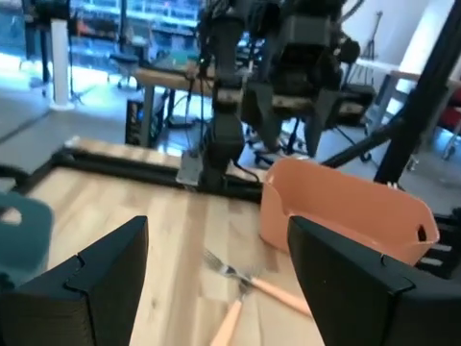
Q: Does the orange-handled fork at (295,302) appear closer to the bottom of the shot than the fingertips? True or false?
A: true
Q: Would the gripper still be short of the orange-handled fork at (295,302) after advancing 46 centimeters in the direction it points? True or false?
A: false
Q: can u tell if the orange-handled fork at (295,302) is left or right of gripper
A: right
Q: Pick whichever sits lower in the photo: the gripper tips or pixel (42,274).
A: pixel (42,274)
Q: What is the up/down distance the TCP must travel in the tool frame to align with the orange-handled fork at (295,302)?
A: down 27.2 centimeters
